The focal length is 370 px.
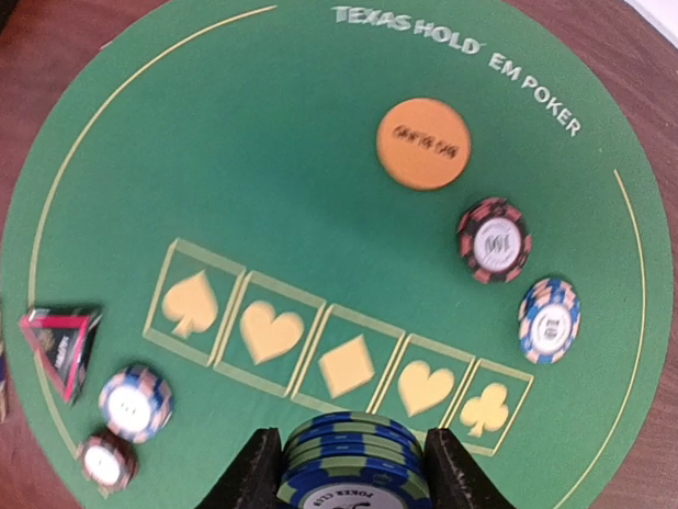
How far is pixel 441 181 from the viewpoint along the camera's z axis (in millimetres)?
187

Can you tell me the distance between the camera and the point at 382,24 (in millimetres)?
184

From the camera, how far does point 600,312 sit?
198 millimetres

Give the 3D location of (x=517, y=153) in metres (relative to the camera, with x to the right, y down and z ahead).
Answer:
(0.102, -0.058, 0.191)

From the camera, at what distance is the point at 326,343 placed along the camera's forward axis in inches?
7.57

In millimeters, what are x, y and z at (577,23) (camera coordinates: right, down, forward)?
(168, -164, 190)

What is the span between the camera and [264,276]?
0.189 m

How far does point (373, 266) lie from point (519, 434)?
14.8cm

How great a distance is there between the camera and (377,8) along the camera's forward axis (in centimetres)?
18.3

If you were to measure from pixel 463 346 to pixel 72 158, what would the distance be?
0.839 feet

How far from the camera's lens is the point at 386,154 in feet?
0.611

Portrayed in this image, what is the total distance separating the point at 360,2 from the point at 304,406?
23.3 centimetres

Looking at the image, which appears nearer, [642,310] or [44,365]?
[44,365]

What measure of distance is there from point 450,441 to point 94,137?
230mm

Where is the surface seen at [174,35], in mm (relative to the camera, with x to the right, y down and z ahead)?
(-98, -129, 180)

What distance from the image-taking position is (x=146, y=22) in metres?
0.179

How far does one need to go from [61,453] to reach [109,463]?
0.194ft

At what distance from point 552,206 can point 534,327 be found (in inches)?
2.81

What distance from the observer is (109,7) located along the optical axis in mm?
178

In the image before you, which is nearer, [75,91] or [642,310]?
[75,91]
